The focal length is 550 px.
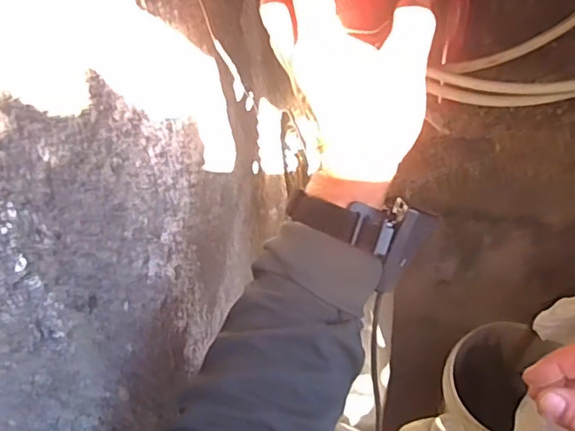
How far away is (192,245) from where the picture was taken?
0.575 m

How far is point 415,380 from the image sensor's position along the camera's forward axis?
1.564 metres

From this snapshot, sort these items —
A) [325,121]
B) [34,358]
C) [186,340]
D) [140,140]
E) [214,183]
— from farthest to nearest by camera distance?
[214,183] → [186,340] → [140,140] → [325,121] → [34,358]

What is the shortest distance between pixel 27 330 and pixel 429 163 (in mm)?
1036

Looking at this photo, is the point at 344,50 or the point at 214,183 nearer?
the point at 344,50

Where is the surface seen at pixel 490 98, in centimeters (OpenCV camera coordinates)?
(32.8, -18.6, 88.9)

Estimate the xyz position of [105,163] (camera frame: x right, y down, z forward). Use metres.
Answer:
(-0.120, -0.033, 0.384)

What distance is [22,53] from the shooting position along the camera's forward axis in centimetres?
30.0

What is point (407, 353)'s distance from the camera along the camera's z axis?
5.119 feet

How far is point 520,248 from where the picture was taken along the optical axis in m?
1.368

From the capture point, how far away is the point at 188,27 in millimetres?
543

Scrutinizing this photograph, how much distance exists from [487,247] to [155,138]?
1118 mm

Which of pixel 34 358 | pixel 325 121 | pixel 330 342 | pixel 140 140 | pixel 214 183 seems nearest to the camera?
pixel 34 358

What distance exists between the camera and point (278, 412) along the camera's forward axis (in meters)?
0.333

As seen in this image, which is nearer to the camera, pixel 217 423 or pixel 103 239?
pixel 217 423

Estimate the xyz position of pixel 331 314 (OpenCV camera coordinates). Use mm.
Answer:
(30, 66, 361)

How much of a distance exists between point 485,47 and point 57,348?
86.2 centimetres

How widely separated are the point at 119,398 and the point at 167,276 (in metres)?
0.122

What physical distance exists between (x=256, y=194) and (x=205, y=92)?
0.860ft

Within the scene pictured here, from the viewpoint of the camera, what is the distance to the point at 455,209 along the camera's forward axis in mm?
1324

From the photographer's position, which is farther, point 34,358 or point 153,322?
point 153,322

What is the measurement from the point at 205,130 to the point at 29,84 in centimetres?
30.5

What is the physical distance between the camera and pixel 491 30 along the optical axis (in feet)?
3.075
